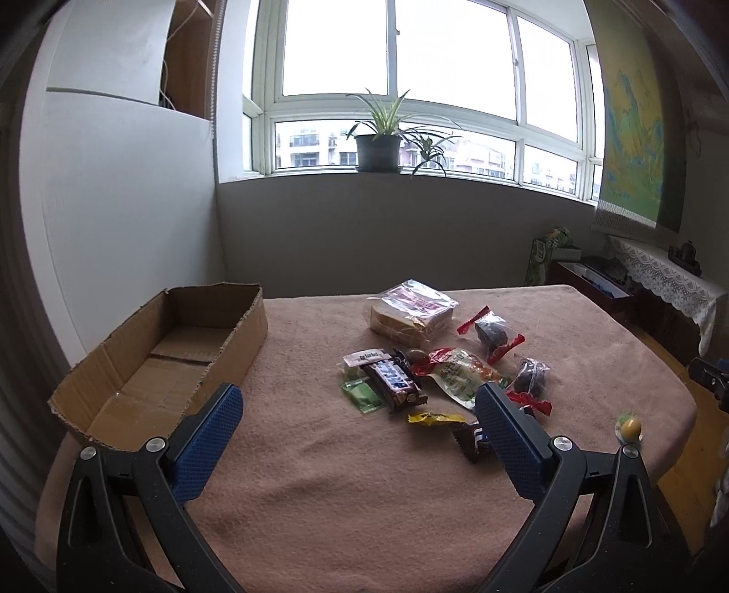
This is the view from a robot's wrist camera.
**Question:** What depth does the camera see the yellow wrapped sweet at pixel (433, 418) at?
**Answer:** 8.4 inches

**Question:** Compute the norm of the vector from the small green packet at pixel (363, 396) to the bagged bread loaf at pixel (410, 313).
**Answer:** 4.7 inches

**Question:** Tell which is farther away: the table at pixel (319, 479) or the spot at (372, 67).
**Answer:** The spot at (372, 67)

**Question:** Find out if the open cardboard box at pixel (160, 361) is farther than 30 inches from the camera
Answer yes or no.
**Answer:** No

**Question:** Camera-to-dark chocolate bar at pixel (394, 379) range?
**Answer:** 10.1 inches

